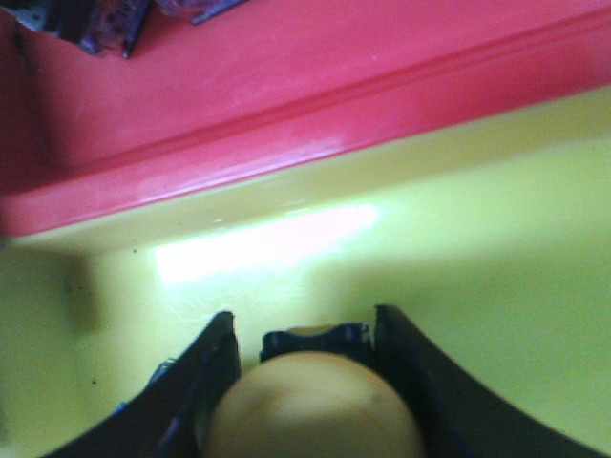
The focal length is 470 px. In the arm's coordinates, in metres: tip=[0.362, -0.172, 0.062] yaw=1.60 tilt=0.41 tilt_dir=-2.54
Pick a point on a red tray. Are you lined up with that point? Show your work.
Red tray: pixel (277, 85)
Going straight down, the gripper lands at: (314, 347)
Error right in the picture ≈ -0.021 m
Error up in the picture ≈ 0.078 m
Picture right, in the arm's axes = (cos(yaw), sin(yaw)) = (cos(1.60), sin(1.60)) = (-0.029, 1.000)
Picture up, in the arm's axes = (-sin(yaw), cos(yaw)) = (-1.000, -0.029)
Move = error right * picture right + error up * picture up = -0.021 * (-0.029, 1.000) + 0.078 * (-1.000, -0.029) = (-0.077, -0.023) m
Target = tip + move = (0.362, -0.172) + (-0.077, -0.023) = (0.285, -0.195) m
Length of the move = sqrt((-0.077)^2 + (-0.023)^2) = 0.080 m
Lined up (within 0.02 m)? 0.080 >= 0.02, so no
